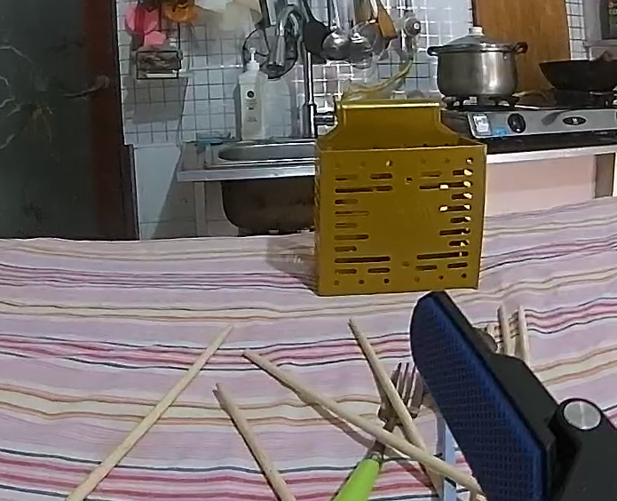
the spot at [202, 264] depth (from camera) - 54.7 cm
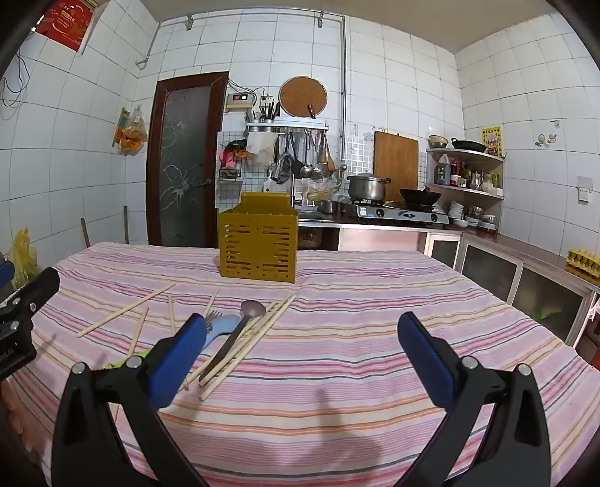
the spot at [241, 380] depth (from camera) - 19.1 cm
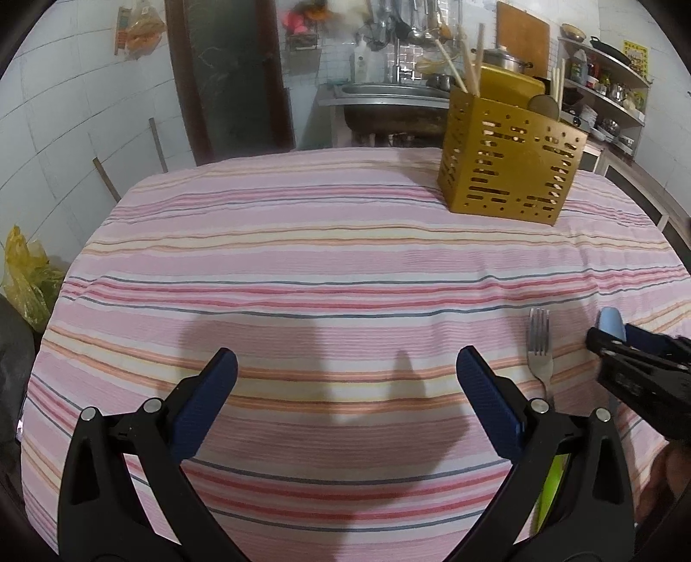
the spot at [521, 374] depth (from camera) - 14.0 cm
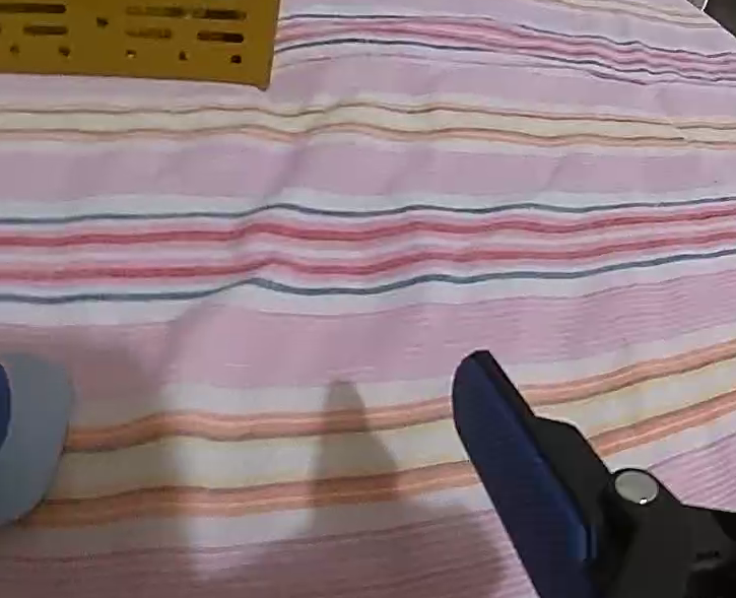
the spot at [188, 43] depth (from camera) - 23.2 cm
